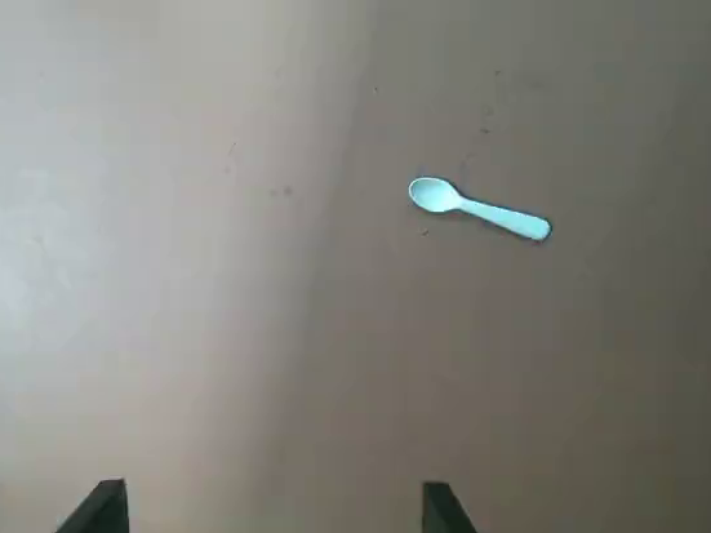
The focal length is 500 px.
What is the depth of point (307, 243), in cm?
54.1
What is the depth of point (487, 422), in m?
0.581
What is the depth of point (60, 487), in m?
0.617
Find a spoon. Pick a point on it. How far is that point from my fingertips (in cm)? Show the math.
Where the fingertips would meet: at (278, 486), depth ≈ 15.6 cm
Spoon: at (479, 211), depth ≈ 52.4 cm
Forward = object depth − fingertip depth = 52.4 − 15.6 = 36.8 cm
Right of the fingertips ≈ 19.0 cm
Down from the fingertips ≈ -16.1 cm
Distance = √(forward² + right² + down²) = √(36.8² + 19.0² + (-16.1)²) = 44.4 cm
